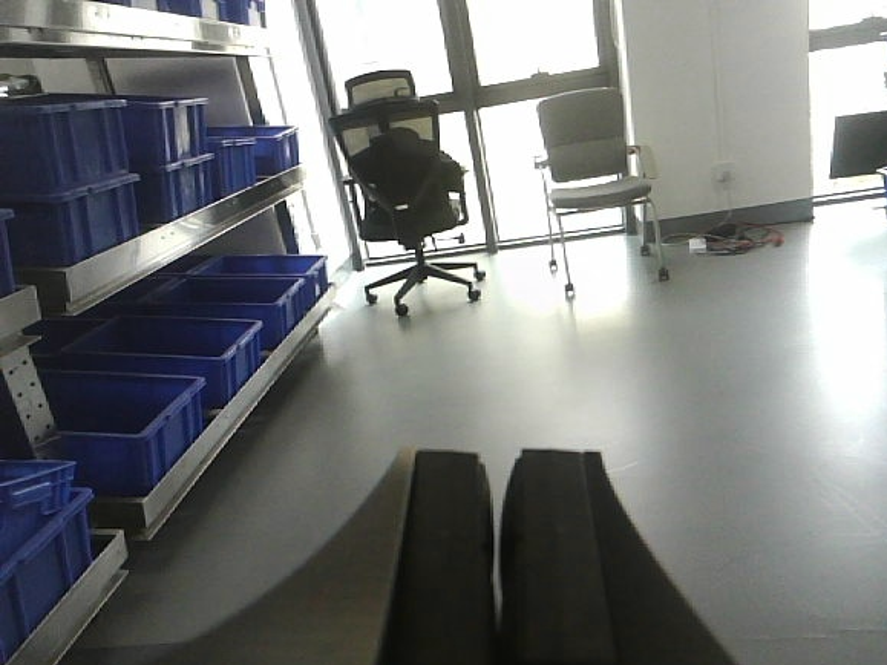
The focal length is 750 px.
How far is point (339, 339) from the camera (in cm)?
351.3
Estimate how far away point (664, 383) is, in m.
2.457
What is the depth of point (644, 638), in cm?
7.7
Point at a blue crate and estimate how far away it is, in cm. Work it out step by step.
Position in the image: (124, 448)
Opposite edges: (59, 432), (195, 438)
Size in the image = sqrt((195 - 59)^2 + (438 - 432)^2) = 136 px
Real size ≈ 34.4 cm
Depth = focal length * real size / size in the image = 750 * 34.4 / 136 = 189.7 cm
